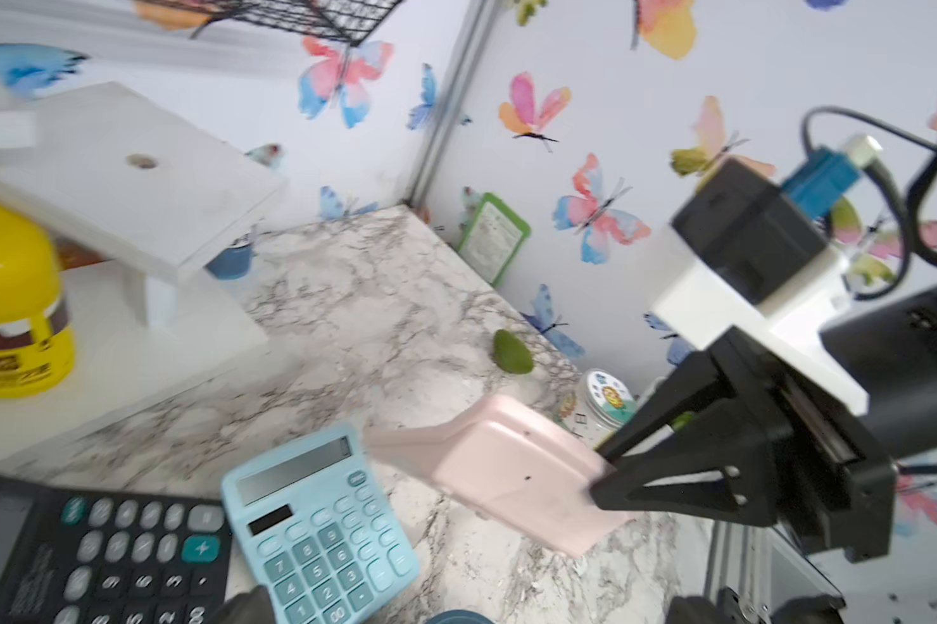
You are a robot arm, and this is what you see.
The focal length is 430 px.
what's the side-to-side gap from the fingers to the light-blue plastic calculator at (x=320, y=536) -> 118 millimeters left
Project the fingertip-to-black calculator at (x=66, y=583) vector onto the approach axis: how long is it? -> 115 millimeters
Determine the axial distance between the fingertips and the light-blue plastic calculator at (x=320, y=536). -> 187 millimeters
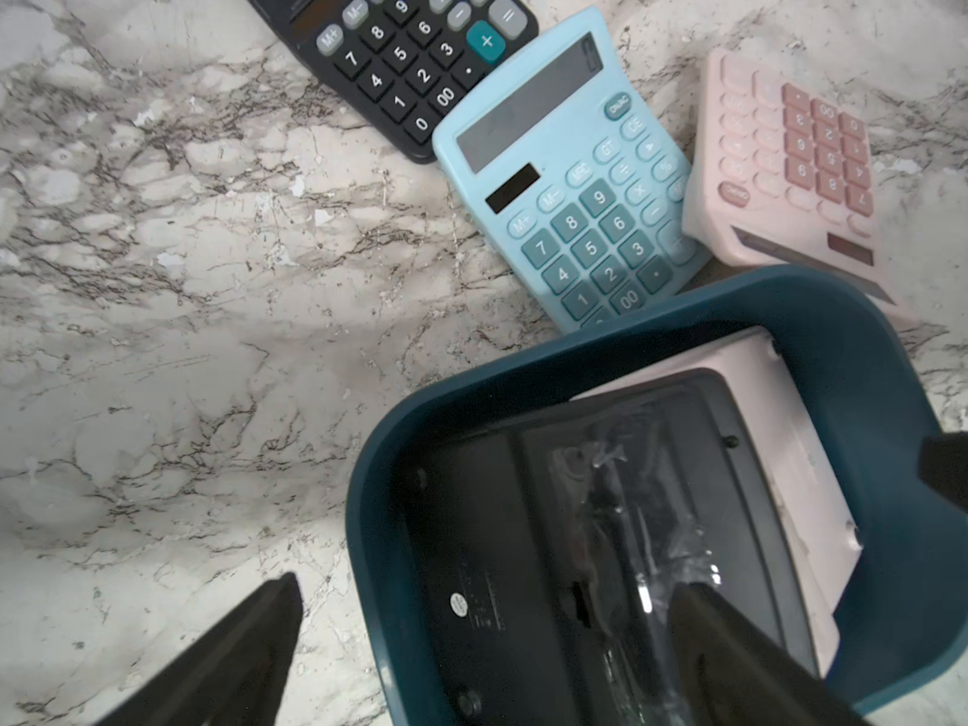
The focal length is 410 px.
what's the side-to-side gap from the fingers to the pink calculator at (x=777, y=202) -> 158 millimeters right
Project the fingertip-to-keys-up blue calculator at (x=568, y=170) vector onto the approach axis: how long is it? -> 189 millimeters
Determine the axial distance between the fingertips and the pink calculator at (x=777, y=202). -> 170 millimeters
